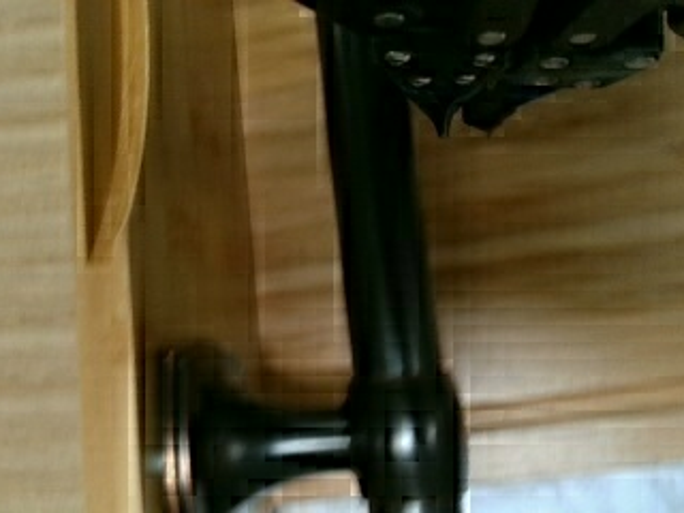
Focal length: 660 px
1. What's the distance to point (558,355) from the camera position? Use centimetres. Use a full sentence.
Measured from the camera, point (558,355) is 21.3 cm away.
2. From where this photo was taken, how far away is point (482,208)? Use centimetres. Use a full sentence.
Looking through the camera, point (482,208) is about 22.2 cm away.
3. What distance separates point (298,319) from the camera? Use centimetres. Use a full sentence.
Point (298,319) appears at a camera distance of 22.5 cm.
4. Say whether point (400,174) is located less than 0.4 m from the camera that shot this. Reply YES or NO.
YES.
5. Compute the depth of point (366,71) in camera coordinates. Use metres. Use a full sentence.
Point (366,71) appears at a camera distance of 0.166 m.
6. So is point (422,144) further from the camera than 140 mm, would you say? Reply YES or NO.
YES.
